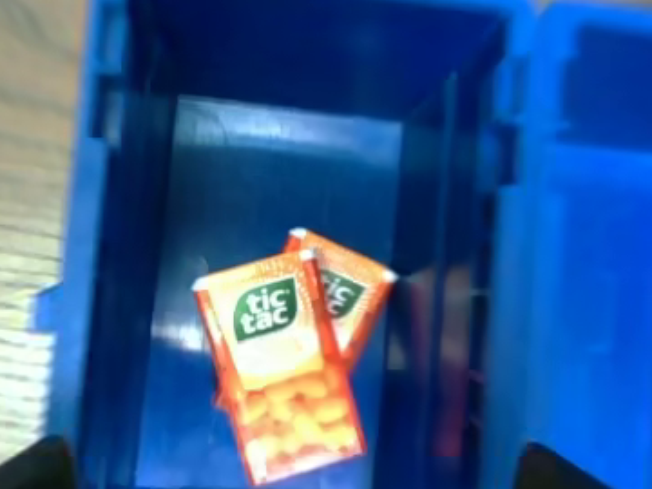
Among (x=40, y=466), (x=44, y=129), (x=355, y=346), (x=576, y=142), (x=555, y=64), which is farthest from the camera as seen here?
(x=576, y=142)

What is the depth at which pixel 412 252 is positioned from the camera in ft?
0.64

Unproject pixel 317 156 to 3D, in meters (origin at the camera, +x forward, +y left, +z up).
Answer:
(0.214, 0.003, 0.032)

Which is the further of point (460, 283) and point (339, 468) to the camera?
point (339, 468)

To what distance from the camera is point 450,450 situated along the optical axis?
14.9 cm

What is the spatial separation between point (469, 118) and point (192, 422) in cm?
13.2

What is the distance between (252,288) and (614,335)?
0.473 ft

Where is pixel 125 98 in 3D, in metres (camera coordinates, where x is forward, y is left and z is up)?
(0.132, 0.046, 0.033)

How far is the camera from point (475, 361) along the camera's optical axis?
0.14m

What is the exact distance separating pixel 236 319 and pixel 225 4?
0.08 metres

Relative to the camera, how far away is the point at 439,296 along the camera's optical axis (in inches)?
6.61

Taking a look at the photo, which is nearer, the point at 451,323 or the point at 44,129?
the point at 451,323

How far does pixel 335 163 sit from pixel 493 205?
0.08 metres

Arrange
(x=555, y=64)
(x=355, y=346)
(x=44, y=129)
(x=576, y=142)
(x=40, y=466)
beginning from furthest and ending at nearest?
(x=576, y=142)
(x=44, y=129)
(x=355, y=346)
(x=555, y=64)
(x=40, y=466)

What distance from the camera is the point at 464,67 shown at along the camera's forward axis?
0.17 meters

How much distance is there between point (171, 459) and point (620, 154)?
201mm

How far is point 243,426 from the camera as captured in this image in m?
0.16

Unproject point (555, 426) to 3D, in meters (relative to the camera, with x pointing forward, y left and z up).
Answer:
(0.218, -0.083, -0.067)

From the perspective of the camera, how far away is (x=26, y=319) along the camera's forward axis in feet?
0.64

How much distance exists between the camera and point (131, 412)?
17.3cm

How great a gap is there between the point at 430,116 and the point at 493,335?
83mm

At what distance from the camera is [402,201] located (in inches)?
8.23

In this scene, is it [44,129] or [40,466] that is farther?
[44,129]
